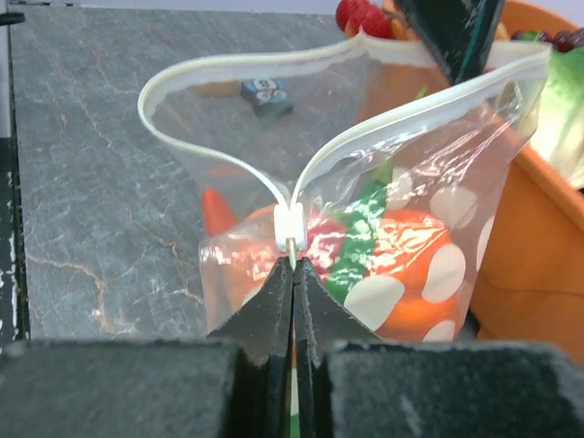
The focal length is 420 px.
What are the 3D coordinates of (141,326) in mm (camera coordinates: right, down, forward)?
(-112, 80, 314)

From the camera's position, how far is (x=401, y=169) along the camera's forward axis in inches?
6.61

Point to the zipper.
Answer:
(144, 110)

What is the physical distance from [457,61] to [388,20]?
198 millimetres

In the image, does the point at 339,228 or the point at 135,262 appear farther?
the point at 135,262

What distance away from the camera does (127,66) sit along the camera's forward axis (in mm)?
521

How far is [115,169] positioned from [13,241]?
111mm

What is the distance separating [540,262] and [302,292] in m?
0.24

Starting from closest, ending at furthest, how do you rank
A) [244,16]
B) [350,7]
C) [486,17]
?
[486,17] → [350,7] → [244,16]

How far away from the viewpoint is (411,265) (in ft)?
0.57

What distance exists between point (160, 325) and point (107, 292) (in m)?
0.05

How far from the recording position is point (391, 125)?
6.01 inches

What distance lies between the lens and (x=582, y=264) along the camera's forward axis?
0.26 meters

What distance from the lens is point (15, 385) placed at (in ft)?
0.11

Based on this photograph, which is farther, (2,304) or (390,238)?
(2,304)

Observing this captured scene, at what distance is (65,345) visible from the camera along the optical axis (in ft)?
0.11

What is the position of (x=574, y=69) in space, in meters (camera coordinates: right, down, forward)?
(0.252, -0.133, 0.365)

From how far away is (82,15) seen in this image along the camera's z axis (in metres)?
0.57
